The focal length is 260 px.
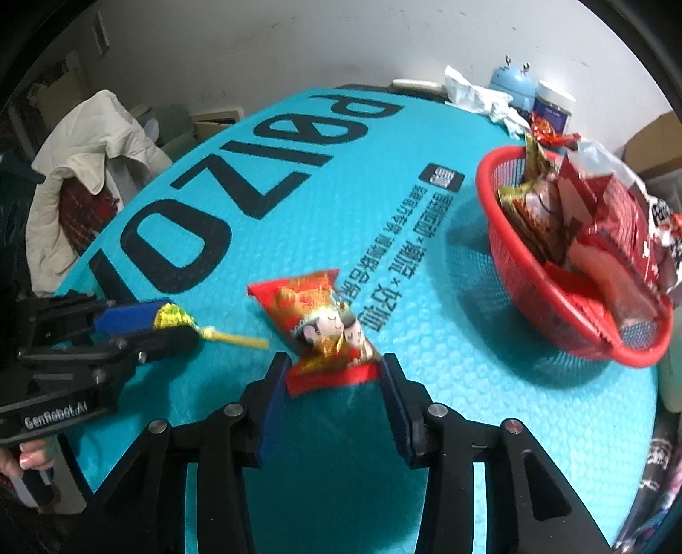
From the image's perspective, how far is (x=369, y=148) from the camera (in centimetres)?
24.8

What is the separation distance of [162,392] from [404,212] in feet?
0.69

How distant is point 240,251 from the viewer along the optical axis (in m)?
0.18

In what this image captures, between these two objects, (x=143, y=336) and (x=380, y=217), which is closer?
(x=143, y=336)

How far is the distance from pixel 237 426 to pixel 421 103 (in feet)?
1.52

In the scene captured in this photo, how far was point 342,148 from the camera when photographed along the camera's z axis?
0.834 ft

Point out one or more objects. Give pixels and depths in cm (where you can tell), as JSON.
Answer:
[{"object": "lollipop", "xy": [173, 315], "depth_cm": 13.7}, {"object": "blue gadget", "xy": [514, 83]}, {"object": "jar", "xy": [552, 109]}, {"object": "red mesh basket", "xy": [533, 273]}, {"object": "white jacket", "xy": [81, 171]}]

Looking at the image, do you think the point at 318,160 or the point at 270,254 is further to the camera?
the point at 318,160

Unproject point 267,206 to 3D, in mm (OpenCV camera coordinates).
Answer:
(-58, -72, 209)

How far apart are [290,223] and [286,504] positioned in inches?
7.27

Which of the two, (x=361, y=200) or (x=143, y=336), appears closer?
(x=143, y=336)

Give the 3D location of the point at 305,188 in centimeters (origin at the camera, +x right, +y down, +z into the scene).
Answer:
(-2.6, -8.9, 21.7)

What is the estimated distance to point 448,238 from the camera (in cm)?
17.2

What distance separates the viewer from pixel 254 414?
7.4 centimetres

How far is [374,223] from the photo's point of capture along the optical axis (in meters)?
0.18

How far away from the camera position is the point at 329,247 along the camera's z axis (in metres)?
0.18

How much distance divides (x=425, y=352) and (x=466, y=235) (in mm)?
97

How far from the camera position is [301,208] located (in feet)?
0.66
